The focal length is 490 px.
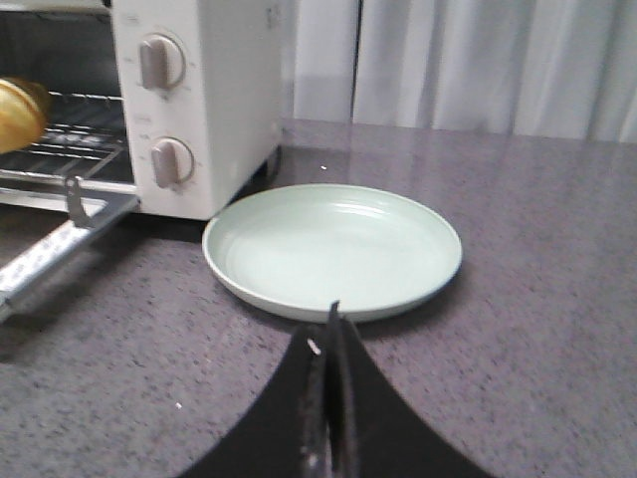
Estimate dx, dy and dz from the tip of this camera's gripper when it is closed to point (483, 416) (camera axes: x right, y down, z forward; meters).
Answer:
(0.086, 0.069, 0.146)

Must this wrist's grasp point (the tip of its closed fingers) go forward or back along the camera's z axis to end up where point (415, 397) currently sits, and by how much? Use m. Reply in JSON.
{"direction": "forward", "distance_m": 0.157}

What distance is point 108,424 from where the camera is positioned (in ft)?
0.833

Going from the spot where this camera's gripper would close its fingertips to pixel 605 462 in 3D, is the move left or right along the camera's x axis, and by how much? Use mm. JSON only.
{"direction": "right", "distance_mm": 138}

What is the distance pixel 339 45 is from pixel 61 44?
1.166ft

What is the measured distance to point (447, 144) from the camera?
26.19 inches

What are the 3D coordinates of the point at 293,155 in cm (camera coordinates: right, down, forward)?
(-2.8, -9.0, 61.8)

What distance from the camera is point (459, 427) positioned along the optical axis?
25.6cm

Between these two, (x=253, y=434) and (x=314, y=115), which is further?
(x=314, y=115)

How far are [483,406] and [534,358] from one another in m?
0.057

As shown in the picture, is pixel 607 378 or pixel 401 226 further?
pixel 401 226

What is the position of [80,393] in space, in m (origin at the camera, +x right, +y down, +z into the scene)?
(-0.129, 0.091, 0.271)

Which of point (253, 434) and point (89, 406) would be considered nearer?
point (253, 434)

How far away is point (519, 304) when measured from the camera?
1.154 ft

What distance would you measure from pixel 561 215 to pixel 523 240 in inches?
3.01

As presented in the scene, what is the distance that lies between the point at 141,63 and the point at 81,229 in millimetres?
125

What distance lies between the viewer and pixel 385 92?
71.9 centimetres

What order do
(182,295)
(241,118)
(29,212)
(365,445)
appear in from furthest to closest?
(29,212) > (241,118) > (182,295) > (365,445)

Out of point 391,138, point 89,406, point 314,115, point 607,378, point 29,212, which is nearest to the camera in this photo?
point 89,406

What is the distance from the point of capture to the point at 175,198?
392mm

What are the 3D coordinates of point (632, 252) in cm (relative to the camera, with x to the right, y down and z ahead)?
(26.9, 2.1, 41.9)

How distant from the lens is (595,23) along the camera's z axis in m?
0.623

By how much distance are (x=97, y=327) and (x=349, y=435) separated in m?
0.292

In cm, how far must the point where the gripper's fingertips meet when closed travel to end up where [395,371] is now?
18.7

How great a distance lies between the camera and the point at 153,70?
0.333 m

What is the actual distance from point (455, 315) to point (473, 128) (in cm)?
45.5

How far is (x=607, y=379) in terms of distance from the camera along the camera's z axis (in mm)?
288
